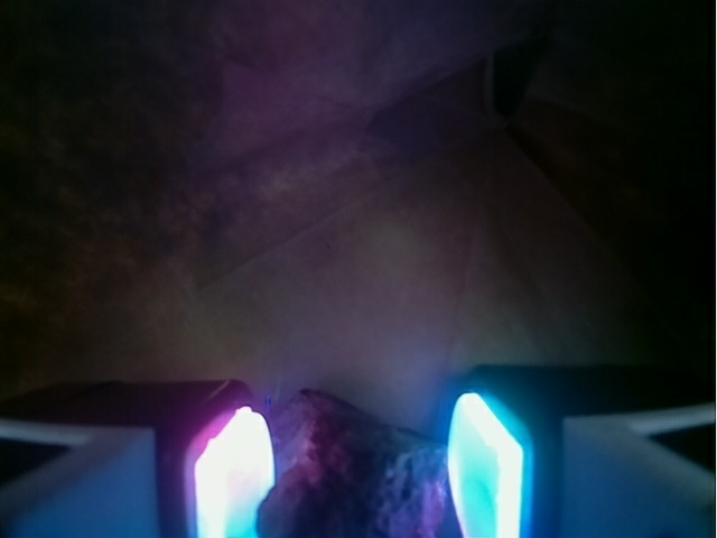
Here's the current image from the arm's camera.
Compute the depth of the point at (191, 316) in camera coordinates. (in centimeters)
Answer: Around 8.0 centimeters.
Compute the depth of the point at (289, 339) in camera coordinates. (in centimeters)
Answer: Around 7.7 centimeters.
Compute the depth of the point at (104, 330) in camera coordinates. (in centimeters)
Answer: Around 7.7 centimeters.
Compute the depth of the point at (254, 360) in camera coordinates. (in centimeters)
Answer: Around 7.7 centimeters.
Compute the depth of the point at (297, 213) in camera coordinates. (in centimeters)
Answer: Around 8.1 centimeters.
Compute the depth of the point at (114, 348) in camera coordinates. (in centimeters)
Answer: Around 7.8 centimeters.
